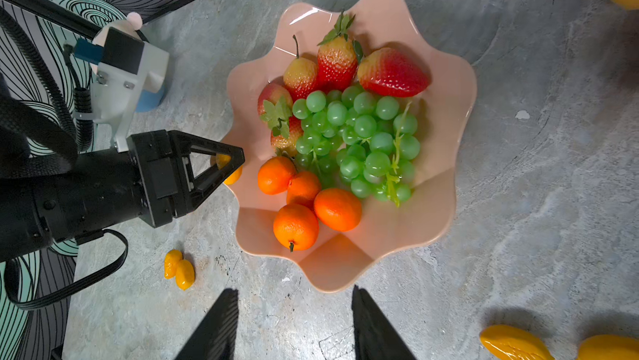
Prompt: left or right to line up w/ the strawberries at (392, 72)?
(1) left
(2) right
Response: 2

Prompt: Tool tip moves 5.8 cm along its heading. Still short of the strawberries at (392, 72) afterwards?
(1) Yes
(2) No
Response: 1

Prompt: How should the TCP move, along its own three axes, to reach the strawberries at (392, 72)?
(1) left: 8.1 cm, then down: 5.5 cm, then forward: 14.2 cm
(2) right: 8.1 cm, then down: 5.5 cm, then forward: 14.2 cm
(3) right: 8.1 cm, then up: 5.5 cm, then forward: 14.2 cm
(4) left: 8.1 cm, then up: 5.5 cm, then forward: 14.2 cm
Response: 3

